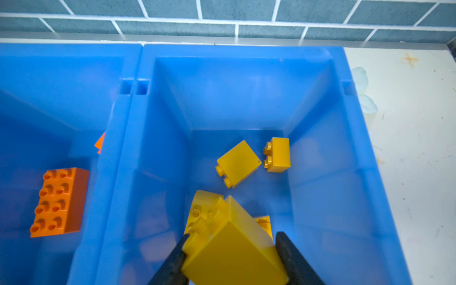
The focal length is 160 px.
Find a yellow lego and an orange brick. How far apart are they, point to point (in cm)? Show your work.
Yellow lego: at (239, 162), depth ≈ 17.4 cm
Orange brick: at (59, 210), depth ≈ 16.1 cm
Difference across the image ≈ 18.8 cm
Depth difference = 17.4 - 16.1 = 1.3 cm
Straight-line distance = √(difference across the image² + depth difference²) = √(18.8² + 1.3²) = 18.8 cm
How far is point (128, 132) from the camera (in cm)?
9.9
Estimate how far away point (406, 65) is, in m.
0.270
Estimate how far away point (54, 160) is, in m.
0.182
